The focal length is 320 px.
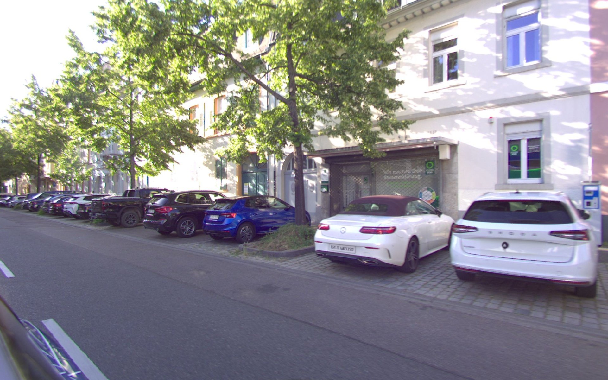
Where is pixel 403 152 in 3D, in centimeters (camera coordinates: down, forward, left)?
(-134, 1207, -397)

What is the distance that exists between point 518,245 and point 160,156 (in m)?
17.8

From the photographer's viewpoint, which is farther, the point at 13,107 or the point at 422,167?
the point at 13,107

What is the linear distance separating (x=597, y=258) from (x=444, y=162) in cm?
792

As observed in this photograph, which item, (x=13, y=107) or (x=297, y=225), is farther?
(x=13, y=107)

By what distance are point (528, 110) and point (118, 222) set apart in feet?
53.9

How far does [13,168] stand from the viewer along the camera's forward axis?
4207 cm

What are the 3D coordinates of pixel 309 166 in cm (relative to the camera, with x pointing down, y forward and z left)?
(-131, 1871, -63)

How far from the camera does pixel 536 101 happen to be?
9574 millimetres

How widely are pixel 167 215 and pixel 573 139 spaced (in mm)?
12602

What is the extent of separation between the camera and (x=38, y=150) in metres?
33.1

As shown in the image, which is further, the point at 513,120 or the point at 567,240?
the point at 513,120

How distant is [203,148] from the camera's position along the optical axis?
71.3ft

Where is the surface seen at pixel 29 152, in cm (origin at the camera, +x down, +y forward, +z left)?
(-372, 3280, 2803)

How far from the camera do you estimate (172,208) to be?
11.0 m

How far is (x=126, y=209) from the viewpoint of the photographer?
14.8m

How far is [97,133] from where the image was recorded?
16.8 metres

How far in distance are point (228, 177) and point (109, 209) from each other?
7.16m

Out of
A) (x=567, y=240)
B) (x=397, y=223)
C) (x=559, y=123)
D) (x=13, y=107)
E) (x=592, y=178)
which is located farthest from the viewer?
(x=13, y=107)

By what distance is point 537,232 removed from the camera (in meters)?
4.00

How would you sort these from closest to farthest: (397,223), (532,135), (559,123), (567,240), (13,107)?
(567,240) < (397,223) < (559,123) < (532,135) < (13,107)

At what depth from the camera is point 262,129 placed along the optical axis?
11305 millimetres

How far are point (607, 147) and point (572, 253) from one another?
7.14 m
